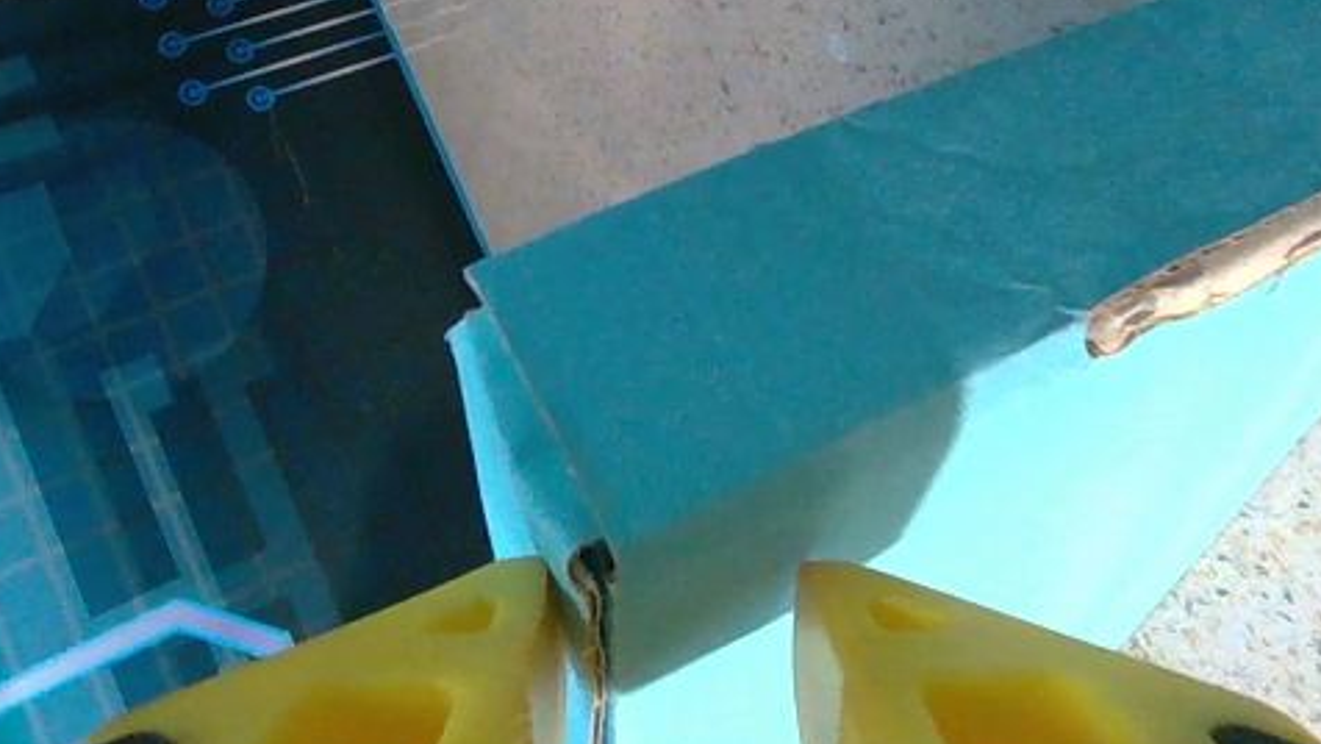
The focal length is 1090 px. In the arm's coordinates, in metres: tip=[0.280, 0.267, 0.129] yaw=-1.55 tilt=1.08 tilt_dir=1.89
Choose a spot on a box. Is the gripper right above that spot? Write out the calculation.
Box: at (972, 287)
Going straight down, the gripper lands at: (833, 538)
Offset right in the image ≈ -0.006 m, ignoring height (the point only appears right of the landing spot because of the viewpoint)
Offset up in the image ≈ 0.018 m
Image right, in the arm's axes = (cos(yaw), sin(yaw)) = (cos(-1.55), sin(-1.55)) = (0.021, -1.000)
Image up, in the arm's axes = (-sin(yaw), cos(yaw)) = (1.000, 0.021)
Move = offset right × image right + offset up × image up = -0.006 × (0.021, -1.000) + 0.018 × (1.000, 0.021) = (0.018, 0.006) m
Target = tip + move = (0.280, 0.267) + (0.018, 0.006) = (0.298, 0.273) m
Distance to move = √(0.018² + 0.006²) = 0.019 m
Lined up (within 0.02 m)? 0.019 < 0.02, so yes
